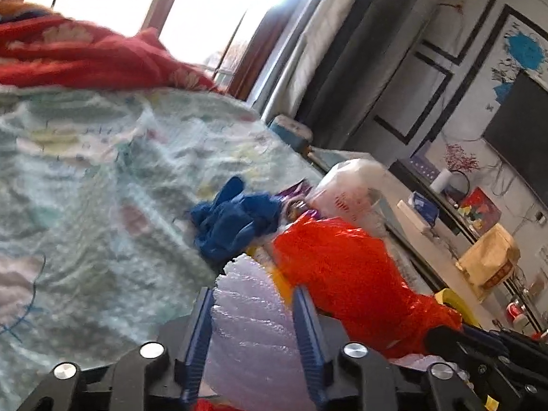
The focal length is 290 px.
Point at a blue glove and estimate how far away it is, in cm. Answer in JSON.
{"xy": [227, 223], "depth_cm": 19.7}
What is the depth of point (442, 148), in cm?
198.0
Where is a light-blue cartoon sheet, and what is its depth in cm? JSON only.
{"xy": [30, 232], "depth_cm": 15.6}
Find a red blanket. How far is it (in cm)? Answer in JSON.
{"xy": [53, 50], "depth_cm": 29.6}
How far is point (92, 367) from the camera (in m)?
0.122
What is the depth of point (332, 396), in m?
0.063
